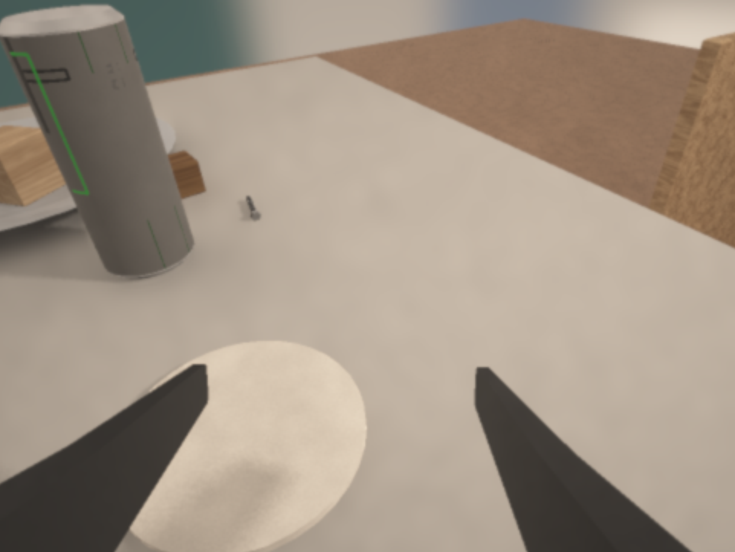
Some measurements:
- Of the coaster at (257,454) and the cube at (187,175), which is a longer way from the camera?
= cube
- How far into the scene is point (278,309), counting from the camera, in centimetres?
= 25.5
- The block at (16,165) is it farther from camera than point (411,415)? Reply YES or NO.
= YES
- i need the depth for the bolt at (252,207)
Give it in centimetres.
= 33.9
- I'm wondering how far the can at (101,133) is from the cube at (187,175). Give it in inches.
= 5.0
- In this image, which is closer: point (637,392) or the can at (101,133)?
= point (637,392)
